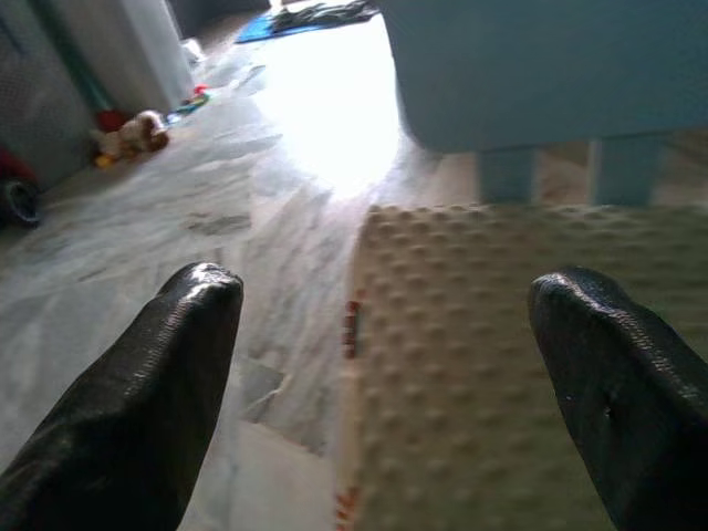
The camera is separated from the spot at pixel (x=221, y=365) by nine centimetres.
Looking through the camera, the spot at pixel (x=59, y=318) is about one hundred one centimetres away.
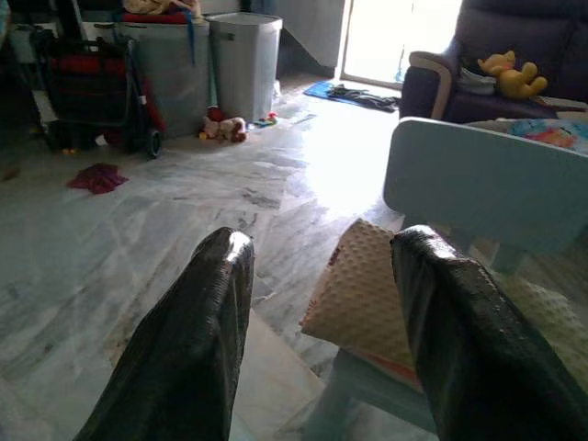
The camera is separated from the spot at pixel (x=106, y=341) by one hundred one centimetres.
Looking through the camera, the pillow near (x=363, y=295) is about sixty-four centimetres away.
